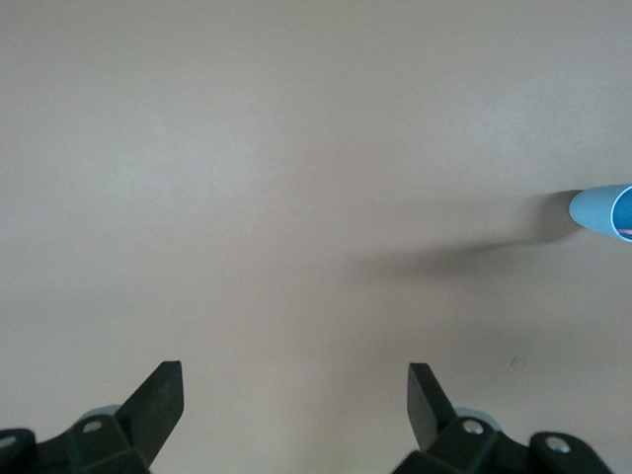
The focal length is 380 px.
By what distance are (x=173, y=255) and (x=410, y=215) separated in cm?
37.6

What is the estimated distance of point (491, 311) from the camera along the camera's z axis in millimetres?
619

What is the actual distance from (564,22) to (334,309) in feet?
1.794

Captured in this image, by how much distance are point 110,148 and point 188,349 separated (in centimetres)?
33.7

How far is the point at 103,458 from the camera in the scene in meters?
0.093

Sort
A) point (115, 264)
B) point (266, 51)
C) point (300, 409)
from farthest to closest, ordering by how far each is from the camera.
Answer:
point (300, 409)
point (115, 264)
point (266, 51)

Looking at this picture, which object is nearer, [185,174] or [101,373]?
[185,174]

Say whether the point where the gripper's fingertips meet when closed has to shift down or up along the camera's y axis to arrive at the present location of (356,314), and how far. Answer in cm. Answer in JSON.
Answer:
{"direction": "down", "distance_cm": 5.6}

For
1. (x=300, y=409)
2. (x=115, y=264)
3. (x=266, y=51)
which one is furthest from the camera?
(x=300, y=409)

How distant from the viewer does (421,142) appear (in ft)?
1.895

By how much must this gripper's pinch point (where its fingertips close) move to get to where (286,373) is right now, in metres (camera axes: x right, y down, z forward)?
(-0.043, 0.157, 0.468)

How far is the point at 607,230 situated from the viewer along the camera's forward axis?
0.510 m

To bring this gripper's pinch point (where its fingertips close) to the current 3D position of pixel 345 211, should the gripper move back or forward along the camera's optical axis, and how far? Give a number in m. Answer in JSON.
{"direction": "forward", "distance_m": 0.429}

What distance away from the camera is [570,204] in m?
0.592

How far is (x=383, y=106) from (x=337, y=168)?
115mm

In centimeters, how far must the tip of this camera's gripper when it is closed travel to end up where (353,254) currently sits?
44.5

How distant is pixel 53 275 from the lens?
1.985ft

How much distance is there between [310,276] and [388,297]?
13.0 centimetres

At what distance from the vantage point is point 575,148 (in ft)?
1.905

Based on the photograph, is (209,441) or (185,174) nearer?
(185,174)

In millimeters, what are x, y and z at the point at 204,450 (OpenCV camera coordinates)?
(-197, 361, 654)

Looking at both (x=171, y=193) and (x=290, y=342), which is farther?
(x=290, y=342)

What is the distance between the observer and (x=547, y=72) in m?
0.564

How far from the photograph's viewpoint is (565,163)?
0.584 meters

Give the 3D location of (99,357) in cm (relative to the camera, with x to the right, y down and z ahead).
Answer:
(-36.3, 19.3, 62.7)

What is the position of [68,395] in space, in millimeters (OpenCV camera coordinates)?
(-420, 259, 636)

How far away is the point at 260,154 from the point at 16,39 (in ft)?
1.264
